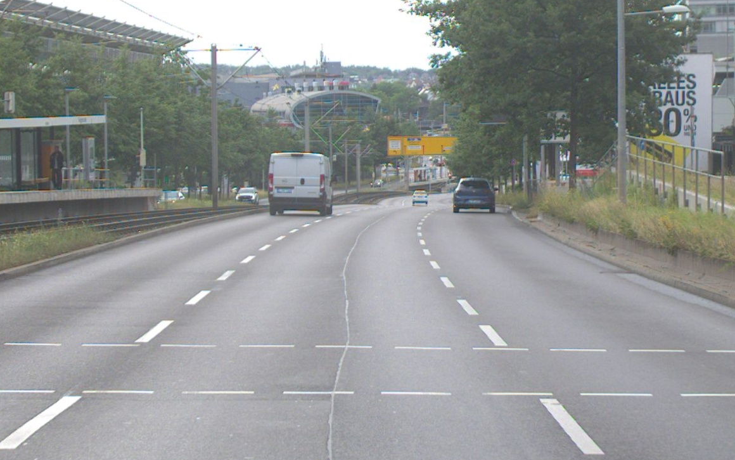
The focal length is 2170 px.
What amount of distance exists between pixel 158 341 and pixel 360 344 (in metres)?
1.87

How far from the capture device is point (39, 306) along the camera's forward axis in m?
24.4

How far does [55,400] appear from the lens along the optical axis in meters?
14.8

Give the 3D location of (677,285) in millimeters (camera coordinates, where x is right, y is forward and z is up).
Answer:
(4352, 30545, -775)

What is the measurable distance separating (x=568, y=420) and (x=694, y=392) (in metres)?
2.24

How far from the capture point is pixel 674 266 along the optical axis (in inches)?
1344

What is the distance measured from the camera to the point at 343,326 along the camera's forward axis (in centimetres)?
2192

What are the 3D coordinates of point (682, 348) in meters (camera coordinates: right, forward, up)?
(2.85, 19.68, -1.06)

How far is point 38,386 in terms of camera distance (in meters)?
15.8

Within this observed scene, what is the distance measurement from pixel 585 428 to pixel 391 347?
20.2 ft

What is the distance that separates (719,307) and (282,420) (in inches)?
518

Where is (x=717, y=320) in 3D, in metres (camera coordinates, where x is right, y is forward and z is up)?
(3.78, 23.45, -0.97)

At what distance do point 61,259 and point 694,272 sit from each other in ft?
32.7

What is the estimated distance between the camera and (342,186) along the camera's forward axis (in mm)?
76460

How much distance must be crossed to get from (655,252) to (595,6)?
30756 millimetres

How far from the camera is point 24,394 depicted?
15234 mm

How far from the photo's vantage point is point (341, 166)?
76.4 m

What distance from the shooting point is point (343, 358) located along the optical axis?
18.2m
